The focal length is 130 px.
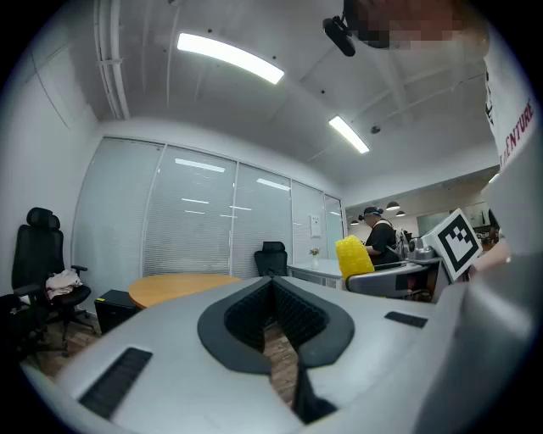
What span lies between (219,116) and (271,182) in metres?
1.527

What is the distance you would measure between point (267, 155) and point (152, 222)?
2.061 m

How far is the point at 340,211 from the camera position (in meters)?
3.360

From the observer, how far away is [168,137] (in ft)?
4.358

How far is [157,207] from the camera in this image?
3.930 feet

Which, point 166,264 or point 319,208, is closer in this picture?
point 166,264

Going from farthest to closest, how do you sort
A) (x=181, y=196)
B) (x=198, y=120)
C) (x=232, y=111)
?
(x=232, y=111) → (x=198, y=120) → (x=181, y=196)

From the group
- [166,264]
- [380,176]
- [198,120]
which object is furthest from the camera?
[380,176]

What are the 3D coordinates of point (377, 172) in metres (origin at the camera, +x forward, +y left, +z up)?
(2.846, -2.904, 1.196)

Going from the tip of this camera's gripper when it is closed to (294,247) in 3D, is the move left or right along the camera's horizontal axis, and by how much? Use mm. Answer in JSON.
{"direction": "right", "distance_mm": 391}

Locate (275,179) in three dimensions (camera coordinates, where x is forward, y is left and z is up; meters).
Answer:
(2.203, -0.063, 0.645)

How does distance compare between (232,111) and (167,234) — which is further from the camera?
(232,111)

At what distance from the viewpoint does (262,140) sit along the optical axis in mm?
2235

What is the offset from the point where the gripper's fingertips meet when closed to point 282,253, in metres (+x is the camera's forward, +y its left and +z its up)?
(1.750, -0.159, -0.518)

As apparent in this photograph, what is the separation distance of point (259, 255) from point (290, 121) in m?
2.734

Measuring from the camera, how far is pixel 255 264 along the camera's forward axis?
5.678 feet

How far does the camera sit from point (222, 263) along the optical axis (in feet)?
4.957

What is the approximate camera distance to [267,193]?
206.1cm

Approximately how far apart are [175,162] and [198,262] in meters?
1.316

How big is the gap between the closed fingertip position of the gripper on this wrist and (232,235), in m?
1.625

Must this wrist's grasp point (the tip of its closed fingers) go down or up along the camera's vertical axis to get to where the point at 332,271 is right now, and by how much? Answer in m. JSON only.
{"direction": "down", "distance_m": 0.643}

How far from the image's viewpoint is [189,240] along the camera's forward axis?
1.352 metres

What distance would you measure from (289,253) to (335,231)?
5.322 feet

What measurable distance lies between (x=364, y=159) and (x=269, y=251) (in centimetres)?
378.3

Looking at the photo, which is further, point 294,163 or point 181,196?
point 294,163

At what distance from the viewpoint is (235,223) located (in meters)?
1.686

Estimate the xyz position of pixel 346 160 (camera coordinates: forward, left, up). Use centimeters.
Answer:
(335.0, -224.3, 165.9)
